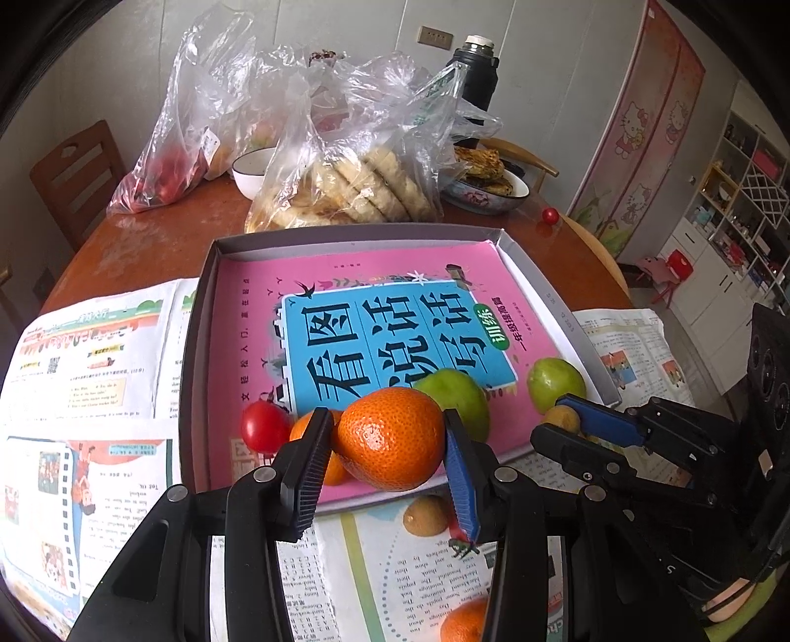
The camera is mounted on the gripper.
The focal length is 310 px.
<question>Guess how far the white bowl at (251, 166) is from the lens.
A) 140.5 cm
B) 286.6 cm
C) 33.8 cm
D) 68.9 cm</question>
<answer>C</answer>
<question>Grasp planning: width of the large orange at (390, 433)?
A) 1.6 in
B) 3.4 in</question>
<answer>A</answer>
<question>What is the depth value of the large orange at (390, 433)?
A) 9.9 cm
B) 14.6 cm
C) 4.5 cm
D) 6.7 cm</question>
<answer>A</answer>
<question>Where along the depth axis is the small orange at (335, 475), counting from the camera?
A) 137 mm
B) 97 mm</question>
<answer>A</answer>
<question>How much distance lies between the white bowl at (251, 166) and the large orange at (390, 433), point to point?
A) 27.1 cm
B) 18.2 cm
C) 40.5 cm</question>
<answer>C</answer>
